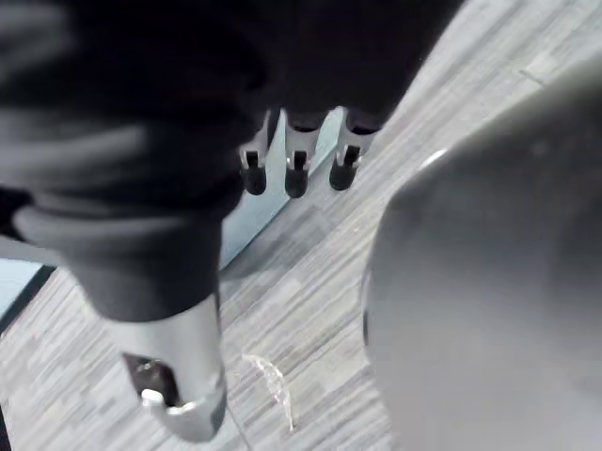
[request] Let me know whether the point at (293, 193) is farther from the camera than 300 millimeters. Return JSON.
[reply] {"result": false}
[request] I'd like to know the distance between the point at (169, 322) and the point at (417, 274). (in millimeters) Return JSON.
[reply] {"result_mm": 137}
[request] Of the point at (520, 203) and the point at (169, 322), which one is farther from the camera? Return JSON.
[reply] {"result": "point at (520, 203)"}
